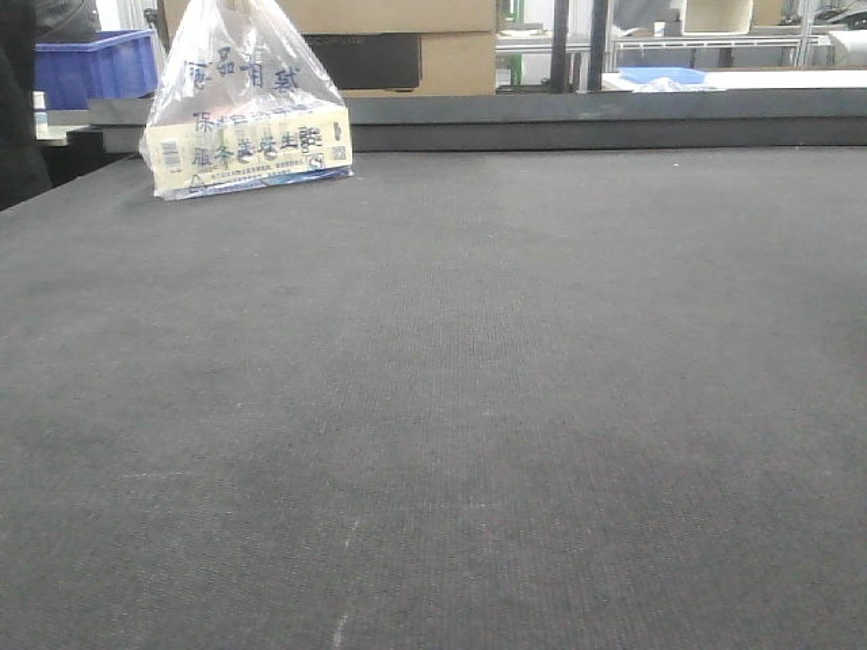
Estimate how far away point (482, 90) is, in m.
1.000
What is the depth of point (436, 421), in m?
0.342
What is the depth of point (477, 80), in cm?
99.9
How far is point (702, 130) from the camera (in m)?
0.962
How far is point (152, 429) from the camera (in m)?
0.337
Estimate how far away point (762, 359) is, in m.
0.397
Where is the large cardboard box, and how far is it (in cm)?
(458, 38), 97.9 cm
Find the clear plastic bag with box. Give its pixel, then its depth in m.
(256, 110), 0.790 m
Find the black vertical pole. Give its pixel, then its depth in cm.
(560, 30), 195.8 cm
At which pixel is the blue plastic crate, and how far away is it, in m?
(117, 62), 1.802 m
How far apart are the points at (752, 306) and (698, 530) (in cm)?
25.7
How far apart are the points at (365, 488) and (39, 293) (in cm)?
36.7
